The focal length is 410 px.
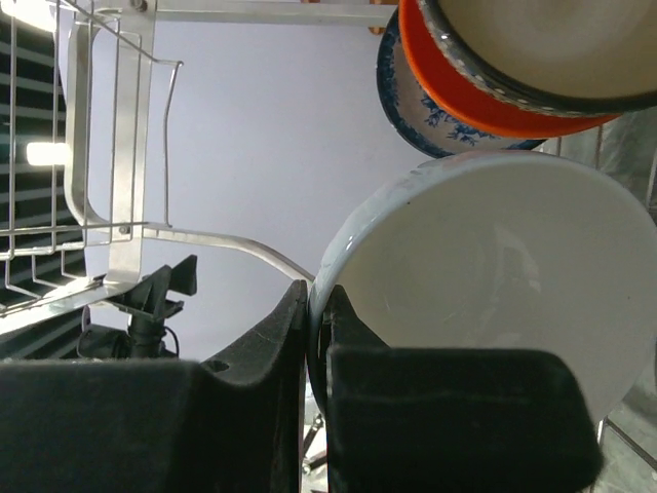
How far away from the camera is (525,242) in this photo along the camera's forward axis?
0.508 ft

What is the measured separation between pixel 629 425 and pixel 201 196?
0.905 meters

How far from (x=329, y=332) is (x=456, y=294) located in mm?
89

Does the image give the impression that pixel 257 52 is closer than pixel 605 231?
No

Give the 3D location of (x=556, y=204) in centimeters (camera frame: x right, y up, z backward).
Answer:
(7.4, 1.3, -13.5)

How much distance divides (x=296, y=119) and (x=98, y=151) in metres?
0.464

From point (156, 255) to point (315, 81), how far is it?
560mm

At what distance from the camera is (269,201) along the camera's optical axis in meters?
0.940

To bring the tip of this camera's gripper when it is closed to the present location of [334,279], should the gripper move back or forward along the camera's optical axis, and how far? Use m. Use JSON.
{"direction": "back", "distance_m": 0.029}

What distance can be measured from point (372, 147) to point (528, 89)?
0.780 meters

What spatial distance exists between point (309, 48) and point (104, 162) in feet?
1.751

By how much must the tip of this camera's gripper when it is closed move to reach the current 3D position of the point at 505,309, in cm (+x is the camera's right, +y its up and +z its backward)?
(7.5, -1.1, -2.0)

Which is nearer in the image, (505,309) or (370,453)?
(370,453)

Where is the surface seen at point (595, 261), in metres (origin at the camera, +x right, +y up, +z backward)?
(0.095, -0.006, -0.146)

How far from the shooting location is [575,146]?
0.951 ft

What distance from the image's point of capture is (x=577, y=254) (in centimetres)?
14.8

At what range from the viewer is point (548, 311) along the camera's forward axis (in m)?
0.164

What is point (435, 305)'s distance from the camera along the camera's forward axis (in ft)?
0.562

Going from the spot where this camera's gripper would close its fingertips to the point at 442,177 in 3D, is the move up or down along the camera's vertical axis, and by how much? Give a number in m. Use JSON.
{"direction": "up", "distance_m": 0.036}

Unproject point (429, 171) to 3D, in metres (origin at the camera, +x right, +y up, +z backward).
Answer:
(0.028, 0.022, -0.123)

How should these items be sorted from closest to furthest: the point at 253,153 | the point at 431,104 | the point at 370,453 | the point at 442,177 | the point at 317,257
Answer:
the point at 370,453
the point at 442,177
the point at 431,104
the point at 253,153
the point at 317,257

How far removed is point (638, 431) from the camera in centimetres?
20.1

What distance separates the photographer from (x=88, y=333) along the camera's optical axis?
0.687m

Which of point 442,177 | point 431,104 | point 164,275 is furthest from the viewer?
point 164,275

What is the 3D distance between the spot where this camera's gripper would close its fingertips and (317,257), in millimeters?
824

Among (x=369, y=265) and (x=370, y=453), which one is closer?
(x=370, y=453)

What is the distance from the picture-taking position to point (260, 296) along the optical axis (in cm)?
102.0
